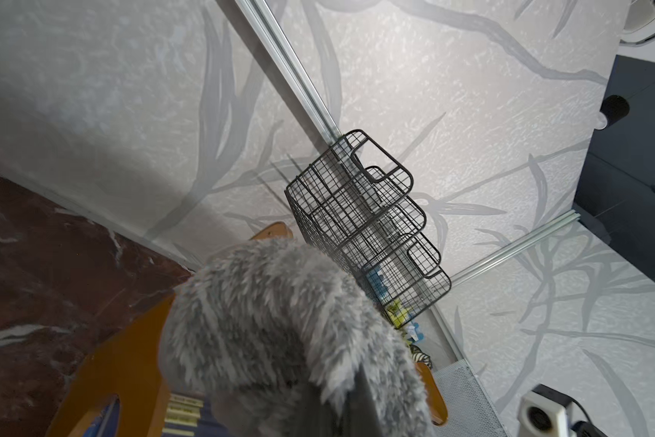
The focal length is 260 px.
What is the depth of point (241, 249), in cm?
9.9
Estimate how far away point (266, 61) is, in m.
0.365
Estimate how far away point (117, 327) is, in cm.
36.1
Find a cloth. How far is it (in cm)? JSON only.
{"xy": [274, 316], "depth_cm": 9.0}
